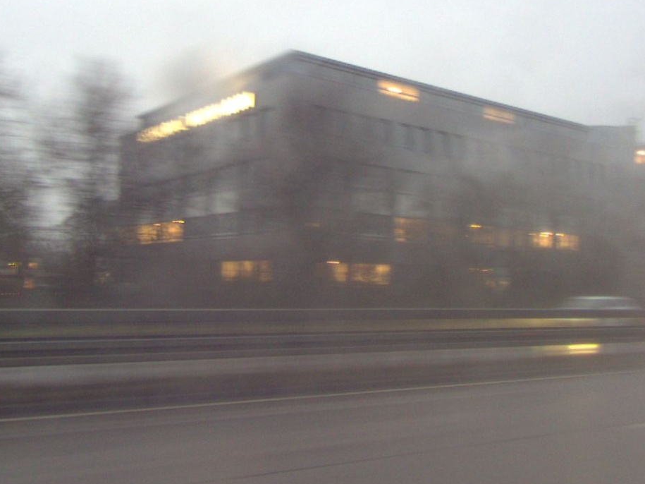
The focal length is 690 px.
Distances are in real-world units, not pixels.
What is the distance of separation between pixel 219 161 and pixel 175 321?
23.0 m

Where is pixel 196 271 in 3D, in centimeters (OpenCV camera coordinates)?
(-545, 119, 2944)

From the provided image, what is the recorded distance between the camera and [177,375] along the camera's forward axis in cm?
967

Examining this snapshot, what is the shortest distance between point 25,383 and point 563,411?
22.4 ft

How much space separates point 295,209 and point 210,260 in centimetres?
644

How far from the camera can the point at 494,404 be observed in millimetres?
9098

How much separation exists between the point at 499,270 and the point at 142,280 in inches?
1329

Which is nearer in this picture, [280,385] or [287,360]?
[280,385]

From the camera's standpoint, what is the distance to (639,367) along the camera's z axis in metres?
13.3

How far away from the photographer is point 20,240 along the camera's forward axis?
25.1 meters

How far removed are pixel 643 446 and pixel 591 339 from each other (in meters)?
6.91

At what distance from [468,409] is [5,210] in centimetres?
2383

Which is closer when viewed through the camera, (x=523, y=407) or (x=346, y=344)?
(x=523, y=407)

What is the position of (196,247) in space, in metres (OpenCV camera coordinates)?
(-5.40, 0.25, 29.21)

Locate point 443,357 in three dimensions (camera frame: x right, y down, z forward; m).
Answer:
(2.40, 2.26, 14.52)

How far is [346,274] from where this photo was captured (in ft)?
116

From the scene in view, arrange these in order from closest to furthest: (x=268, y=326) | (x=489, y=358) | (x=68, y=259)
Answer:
1. (x=268, y=326)
2. (x=489, y=358)
3. (x=68, y=259)

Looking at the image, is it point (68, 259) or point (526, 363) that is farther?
point (68, 259)

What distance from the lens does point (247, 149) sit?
109 feet

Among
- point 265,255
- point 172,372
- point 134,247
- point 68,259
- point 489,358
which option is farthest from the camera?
point 265,255

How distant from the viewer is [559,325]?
15.6 meters

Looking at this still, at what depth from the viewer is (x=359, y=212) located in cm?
4106

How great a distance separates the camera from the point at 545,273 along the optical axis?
48.8 metres
